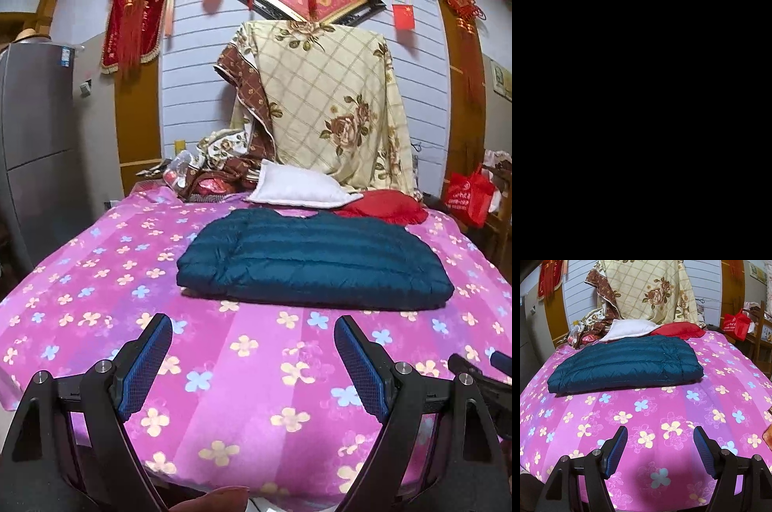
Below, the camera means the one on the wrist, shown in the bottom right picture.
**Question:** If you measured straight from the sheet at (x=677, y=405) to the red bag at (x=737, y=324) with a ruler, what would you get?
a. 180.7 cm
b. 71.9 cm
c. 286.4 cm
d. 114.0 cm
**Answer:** d. 114.0 cm

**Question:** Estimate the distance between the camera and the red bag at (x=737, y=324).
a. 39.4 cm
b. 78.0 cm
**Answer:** b. 78.0 cm

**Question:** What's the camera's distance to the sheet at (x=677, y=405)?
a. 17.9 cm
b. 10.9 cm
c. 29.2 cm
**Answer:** c. 29.2 cm

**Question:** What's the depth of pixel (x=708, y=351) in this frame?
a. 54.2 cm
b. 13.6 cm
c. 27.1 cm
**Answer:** a. 54.2 cm

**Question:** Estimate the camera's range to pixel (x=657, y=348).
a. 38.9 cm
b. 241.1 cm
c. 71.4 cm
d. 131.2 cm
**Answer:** a. 38.9 cm

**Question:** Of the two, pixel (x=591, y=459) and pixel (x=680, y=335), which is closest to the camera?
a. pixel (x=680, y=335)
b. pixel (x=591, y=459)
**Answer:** b. pixel (x=591, y=459)

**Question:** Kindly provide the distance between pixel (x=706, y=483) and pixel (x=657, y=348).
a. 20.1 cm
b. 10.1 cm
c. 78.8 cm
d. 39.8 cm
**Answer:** d. 39.8 cm

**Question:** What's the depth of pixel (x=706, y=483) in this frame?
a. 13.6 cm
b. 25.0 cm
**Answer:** a. 13.6 cm

